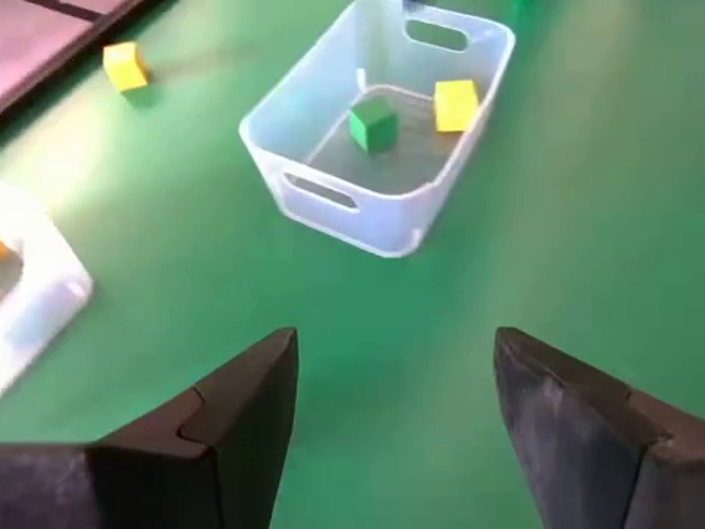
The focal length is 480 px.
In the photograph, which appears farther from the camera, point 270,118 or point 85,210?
point 85,210

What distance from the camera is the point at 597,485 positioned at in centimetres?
6.8

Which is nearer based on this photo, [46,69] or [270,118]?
[270,118]

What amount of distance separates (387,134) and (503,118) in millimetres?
112

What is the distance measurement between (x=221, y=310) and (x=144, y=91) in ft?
0.893

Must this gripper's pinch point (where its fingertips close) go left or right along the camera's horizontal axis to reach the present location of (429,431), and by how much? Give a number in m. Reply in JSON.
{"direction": "right", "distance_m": 0.036}

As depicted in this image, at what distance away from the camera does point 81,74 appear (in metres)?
0.501

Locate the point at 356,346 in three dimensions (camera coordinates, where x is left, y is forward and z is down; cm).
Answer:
(-0.3, 31.9, 5.5)

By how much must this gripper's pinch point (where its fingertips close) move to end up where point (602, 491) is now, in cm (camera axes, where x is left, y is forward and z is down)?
(-2.5, -4.3, 1.2)

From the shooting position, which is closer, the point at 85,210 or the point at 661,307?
the point at 661,307

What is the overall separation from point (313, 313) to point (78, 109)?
33.6cm

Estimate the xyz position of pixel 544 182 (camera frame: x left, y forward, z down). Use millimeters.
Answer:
(-155, 382, -66)

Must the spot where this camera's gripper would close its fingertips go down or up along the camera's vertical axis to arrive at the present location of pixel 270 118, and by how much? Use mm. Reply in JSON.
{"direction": "up", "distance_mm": 127}

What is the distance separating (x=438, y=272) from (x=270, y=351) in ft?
0.872

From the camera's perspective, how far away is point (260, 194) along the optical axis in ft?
1.300

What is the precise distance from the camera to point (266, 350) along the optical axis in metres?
0.091

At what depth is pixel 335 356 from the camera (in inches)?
12.46

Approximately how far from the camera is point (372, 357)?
31.4 centimetres

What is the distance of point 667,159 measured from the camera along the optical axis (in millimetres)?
385

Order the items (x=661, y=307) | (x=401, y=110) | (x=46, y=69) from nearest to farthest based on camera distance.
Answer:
(x=661, y=307) < (x=401, y=110) < (x=46, y=69)

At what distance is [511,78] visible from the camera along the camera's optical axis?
0.451 meters

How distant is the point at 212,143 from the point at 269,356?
0.383m

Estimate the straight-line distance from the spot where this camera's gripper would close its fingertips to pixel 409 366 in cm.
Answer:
20.7

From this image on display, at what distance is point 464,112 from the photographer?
394 millimetres

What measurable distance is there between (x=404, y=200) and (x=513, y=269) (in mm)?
109

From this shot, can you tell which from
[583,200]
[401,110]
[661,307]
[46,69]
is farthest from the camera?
[46,69]

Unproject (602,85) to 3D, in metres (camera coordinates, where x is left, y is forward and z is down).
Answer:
(-0.232, 0.437, -0.165)
